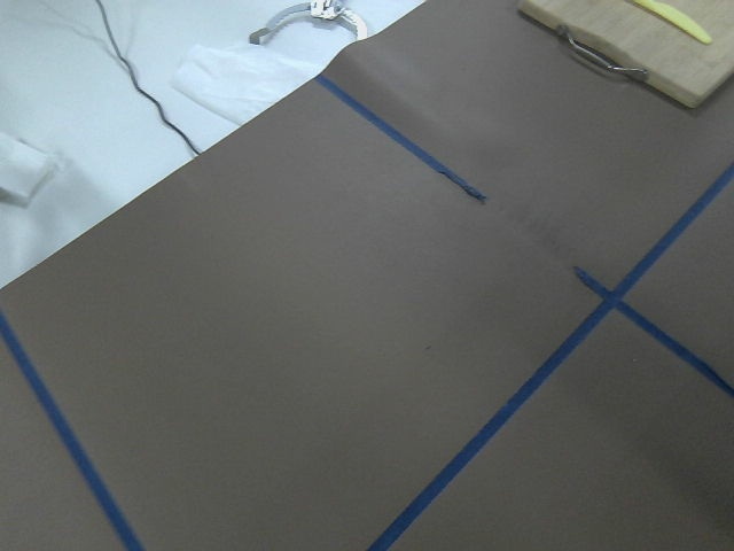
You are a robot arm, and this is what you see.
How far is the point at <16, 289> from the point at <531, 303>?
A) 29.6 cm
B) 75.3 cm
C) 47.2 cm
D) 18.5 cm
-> C
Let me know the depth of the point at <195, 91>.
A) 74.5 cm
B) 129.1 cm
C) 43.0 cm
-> A
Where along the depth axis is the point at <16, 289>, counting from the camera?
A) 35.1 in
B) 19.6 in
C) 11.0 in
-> B
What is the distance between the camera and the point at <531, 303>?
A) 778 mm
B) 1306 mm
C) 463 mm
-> C
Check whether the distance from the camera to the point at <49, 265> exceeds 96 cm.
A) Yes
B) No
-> B
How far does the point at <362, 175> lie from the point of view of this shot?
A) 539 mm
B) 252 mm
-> A
